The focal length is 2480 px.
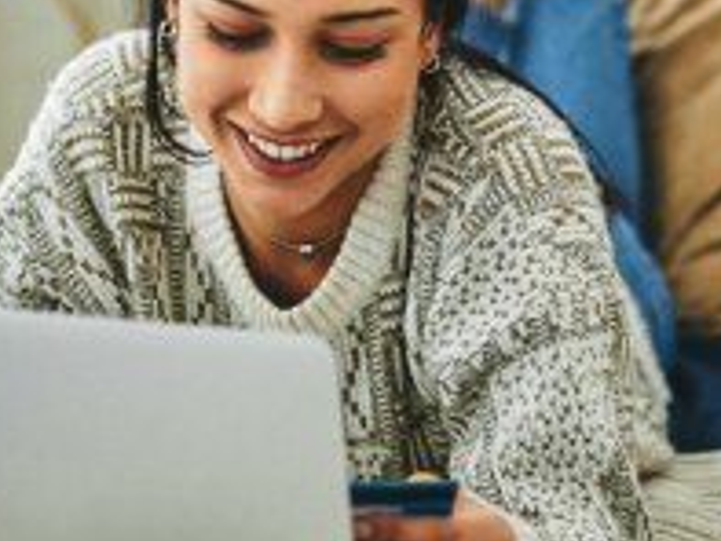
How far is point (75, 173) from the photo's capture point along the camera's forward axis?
1697mm

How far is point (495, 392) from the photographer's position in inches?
60.5

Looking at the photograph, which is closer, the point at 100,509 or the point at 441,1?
the point at 100,509

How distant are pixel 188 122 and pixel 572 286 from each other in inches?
12.6

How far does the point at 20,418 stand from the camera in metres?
1.24

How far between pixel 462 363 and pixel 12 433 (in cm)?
39

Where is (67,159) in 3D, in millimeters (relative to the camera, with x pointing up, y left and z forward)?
(76, 201, 1697)

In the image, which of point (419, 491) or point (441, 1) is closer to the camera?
point (419, 491)

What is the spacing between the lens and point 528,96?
1.71m

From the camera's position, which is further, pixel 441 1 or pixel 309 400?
pixel 441 1

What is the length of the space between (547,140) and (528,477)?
9.9 inches

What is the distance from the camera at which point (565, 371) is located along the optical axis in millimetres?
1505

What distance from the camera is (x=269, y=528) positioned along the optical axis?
1.22 meters

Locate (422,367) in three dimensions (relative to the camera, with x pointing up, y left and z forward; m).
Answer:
(-0.06, -0.04, 1.64)

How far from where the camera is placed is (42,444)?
4.10 ft

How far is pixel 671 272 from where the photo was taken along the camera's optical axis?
2.48 meters

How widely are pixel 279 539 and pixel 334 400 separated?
0.10m

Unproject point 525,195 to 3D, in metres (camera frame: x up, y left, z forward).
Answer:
(0.05, -0.11, 1.59)

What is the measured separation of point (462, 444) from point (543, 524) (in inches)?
4.2

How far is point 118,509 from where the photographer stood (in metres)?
1.26

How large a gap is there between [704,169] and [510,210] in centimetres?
95
